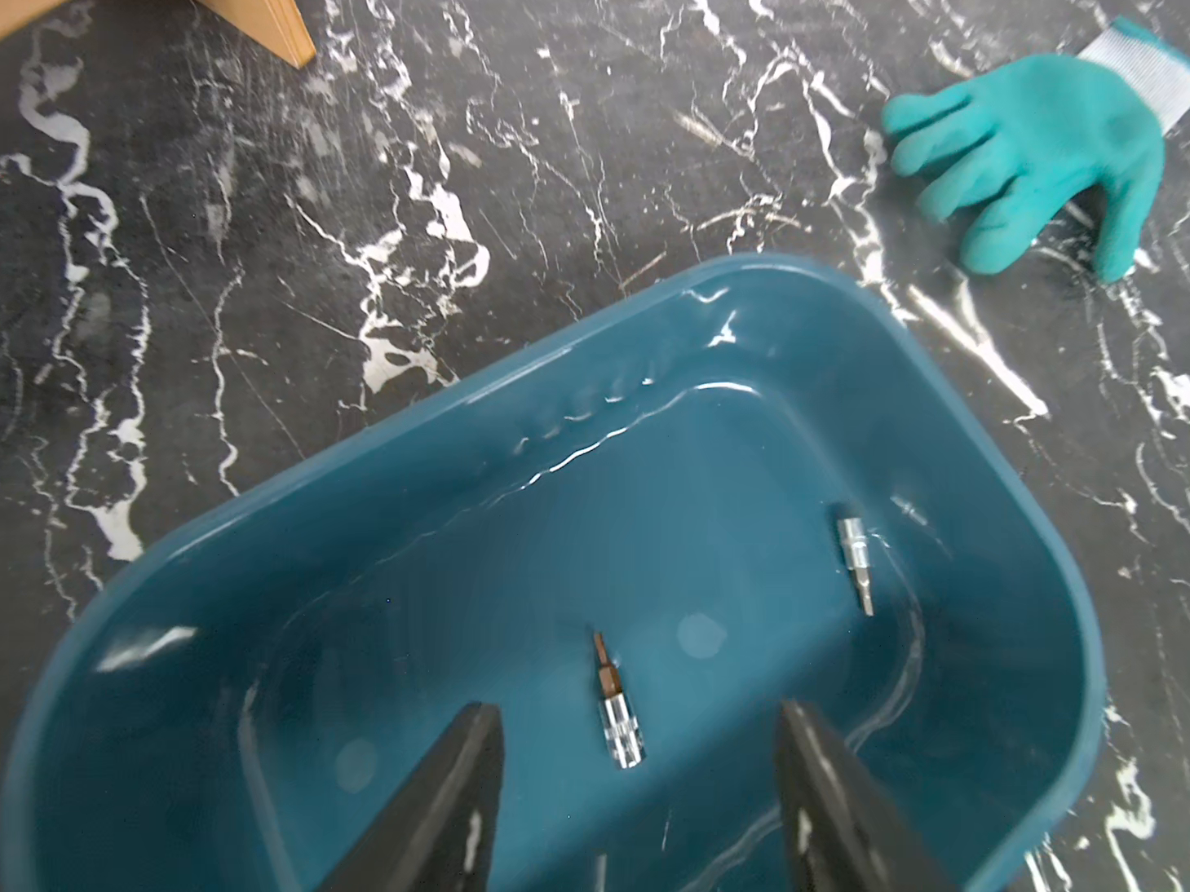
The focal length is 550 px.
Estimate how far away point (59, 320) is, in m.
0.206
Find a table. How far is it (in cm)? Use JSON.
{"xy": [216, 200], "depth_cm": 23.0}
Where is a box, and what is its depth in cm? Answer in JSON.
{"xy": [770, 341], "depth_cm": 20.3}
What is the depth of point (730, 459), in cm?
21.8
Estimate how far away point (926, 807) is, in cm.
15.5
